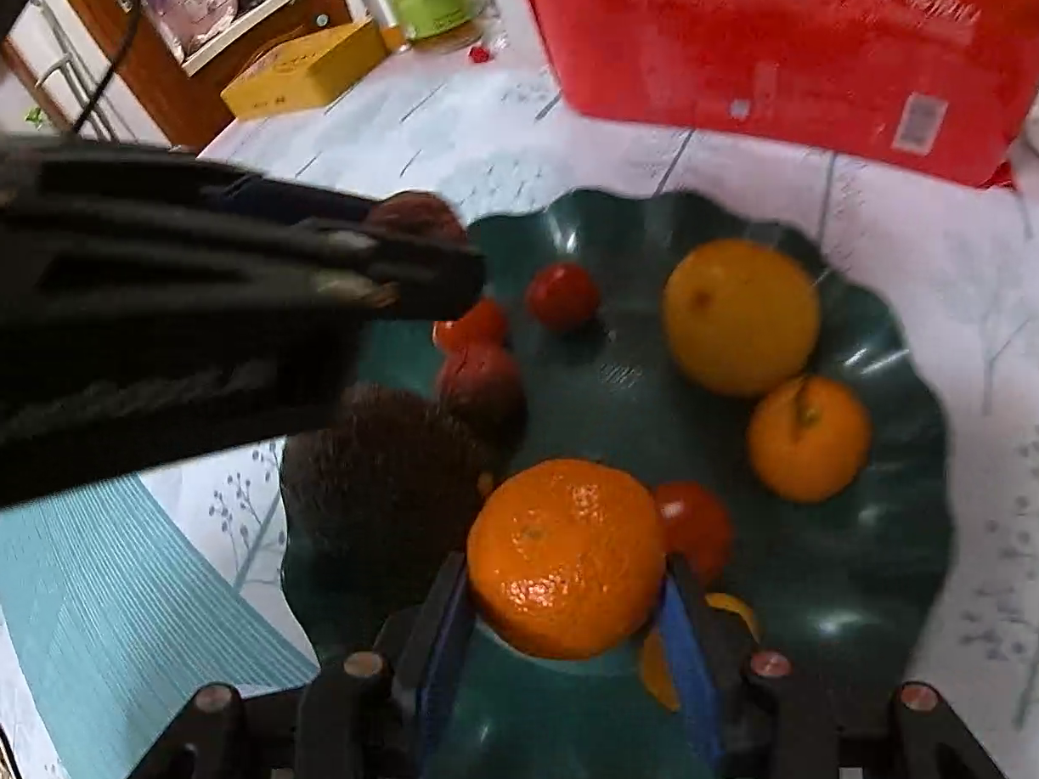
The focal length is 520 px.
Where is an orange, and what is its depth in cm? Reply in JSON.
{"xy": [564, 544], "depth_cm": 10.1}
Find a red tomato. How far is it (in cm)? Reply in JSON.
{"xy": [697, 522], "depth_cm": 14.0}
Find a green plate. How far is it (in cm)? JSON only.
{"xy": [564, 748], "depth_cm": 13.9}
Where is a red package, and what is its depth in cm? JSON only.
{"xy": [791, 23], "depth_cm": 16.5}
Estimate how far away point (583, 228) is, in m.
0.211
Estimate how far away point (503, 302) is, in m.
0.214
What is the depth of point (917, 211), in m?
0.208
